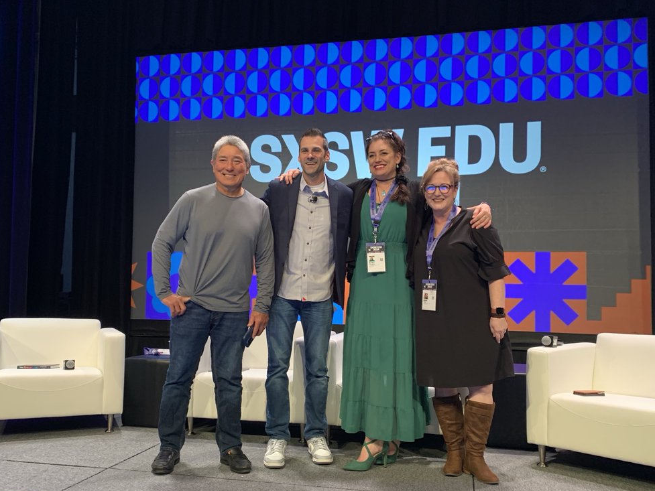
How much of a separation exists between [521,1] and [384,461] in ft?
11.3

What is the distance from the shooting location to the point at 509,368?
2.81 meters

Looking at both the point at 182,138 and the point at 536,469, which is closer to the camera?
the point at 536,469

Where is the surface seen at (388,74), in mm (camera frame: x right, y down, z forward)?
(466, -1306, 4706)

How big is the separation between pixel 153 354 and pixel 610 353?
2823mm

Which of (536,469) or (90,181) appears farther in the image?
(90,181)

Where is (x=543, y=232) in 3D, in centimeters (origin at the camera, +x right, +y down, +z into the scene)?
(153, -9, 436)

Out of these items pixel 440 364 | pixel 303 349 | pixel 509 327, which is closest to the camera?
pixel 440 364

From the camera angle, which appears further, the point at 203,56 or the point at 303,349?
the point at 203,56

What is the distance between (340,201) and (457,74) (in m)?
2.14

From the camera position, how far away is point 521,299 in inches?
171

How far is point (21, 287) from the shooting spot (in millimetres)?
4963

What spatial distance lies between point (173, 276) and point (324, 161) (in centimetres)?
251

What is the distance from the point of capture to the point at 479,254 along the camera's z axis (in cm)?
276

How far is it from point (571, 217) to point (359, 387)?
2277mm

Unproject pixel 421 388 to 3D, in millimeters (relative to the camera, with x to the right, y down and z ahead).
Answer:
(453, 689, 2927)

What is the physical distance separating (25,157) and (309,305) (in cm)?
339

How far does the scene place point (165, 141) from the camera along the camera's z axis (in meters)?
5.11

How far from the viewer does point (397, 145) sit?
9.43 feet

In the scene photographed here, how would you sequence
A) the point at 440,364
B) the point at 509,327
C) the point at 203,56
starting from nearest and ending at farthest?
the point at 440,364 < the point at 509,327 < the point at 203,56

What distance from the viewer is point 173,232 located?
2.82 metres

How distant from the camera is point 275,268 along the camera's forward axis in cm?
296

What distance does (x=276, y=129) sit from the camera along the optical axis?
488 centimetres
